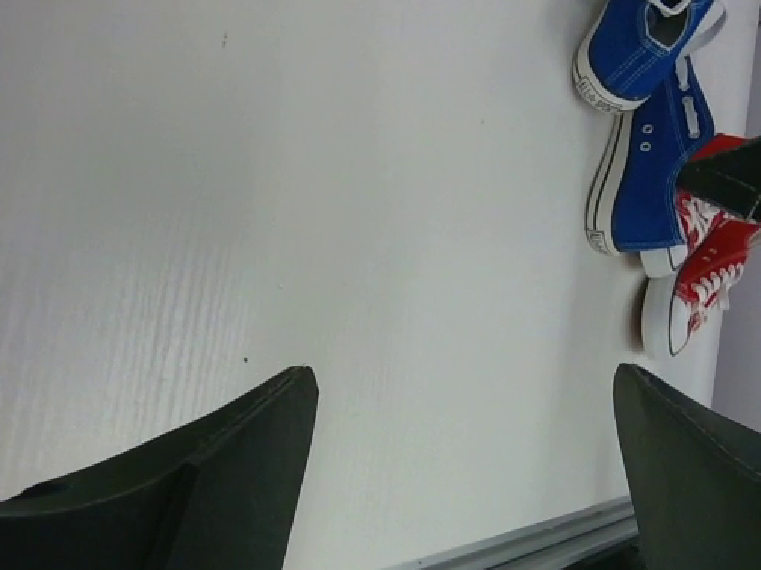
Sideways, where's the blue shoe at (664, 11) compared to the fingertips?
About 14.9 cm to the right.

Along the approach axis only, how far from the fingertips to the blue shoe at (664, 11)?
36.9 cm.

